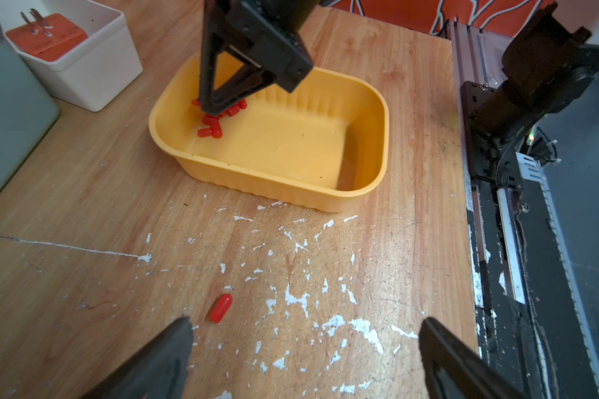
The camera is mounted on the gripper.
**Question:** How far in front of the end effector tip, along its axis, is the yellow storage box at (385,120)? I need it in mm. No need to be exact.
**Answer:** Approximately 211 mm.

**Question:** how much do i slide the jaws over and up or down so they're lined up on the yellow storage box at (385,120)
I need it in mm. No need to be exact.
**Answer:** Right 95 mm / up 43 mm.

